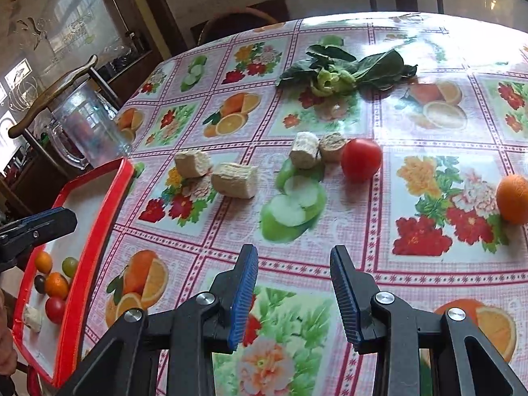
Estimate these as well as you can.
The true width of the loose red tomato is 3.1 centimeters.
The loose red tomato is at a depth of 17.4 centimeters.
